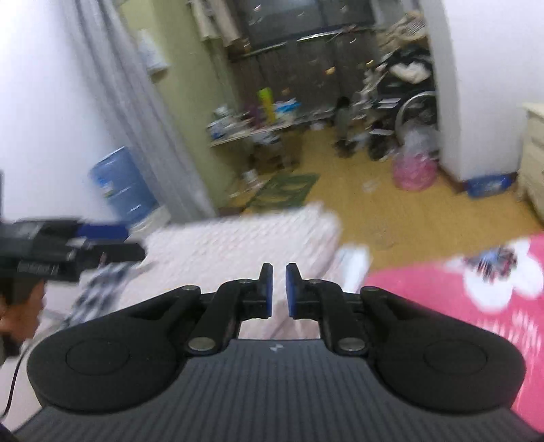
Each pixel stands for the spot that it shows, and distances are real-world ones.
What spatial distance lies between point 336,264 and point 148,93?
4.166 ft

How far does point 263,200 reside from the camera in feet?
3.951

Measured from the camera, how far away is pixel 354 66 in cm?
233.6

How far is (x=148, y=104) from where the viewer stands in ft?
3.667

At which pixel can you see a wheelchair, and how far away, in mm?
(414,105), 1346 mm

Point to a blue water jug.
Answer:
[122, 183]

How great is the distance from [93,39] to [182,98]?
2.302 ft

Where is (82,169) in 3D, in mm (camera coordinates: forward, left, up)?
(1039, 1001, 211)

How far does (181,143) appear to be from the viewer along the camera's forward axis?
1.294 metres

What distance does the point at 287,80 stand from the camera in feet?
8.408

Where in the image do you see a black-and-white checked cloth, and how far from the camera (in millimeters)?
(98, 289), 371 millimeters

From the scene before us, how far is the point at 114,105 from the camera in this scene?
3.470ft

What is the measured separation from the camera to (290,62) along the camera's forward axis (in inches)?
95.88

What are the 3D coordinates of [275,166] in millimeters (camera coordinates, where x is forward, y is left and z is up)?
(2083, -21, 359)

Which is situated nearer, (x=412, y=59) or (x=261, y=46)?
(x=412, y=59)

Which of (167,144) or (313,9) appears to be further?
(313,9)

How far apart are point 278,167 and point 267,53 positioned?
141.2cm

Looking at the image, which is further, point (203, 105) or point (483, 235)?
point (203, 105)

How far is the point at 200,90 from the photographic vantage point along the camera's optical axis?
5.272 feet

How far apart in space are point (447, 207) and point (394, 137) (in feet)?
2.082
